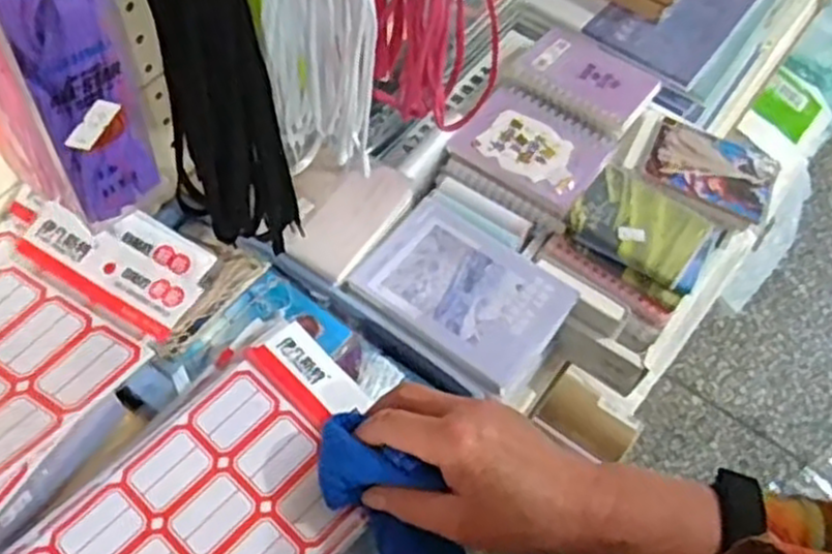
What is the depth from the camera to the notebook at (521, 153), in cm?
66.9
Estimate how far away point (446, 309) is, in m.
0.591
